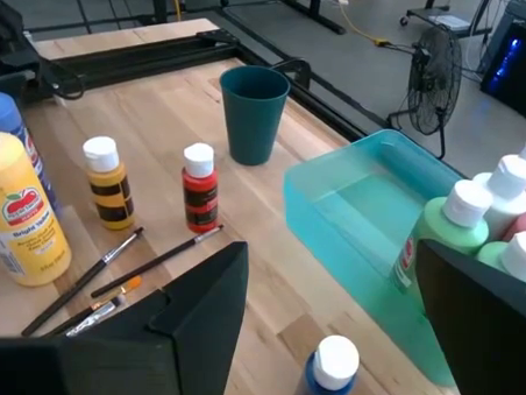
Relative to the end effector, the red bottle at (198, 171) falls on the left.
With the gripper as reference, the dark green cup at (255, 85) sits to the left.
Looking down the gripper's axis, the fingertips are behind the red bottle at (198, 171) by 23.8 centimeters.
The TCP, moving up or down in the tool frame to center on the dark green cup at (255, 85), needs to go 1.0 centimeters up.
In the pointing direction, the distance still to close between the jaws and the dark green cup at (255, 85) is 40.2 centimeters.
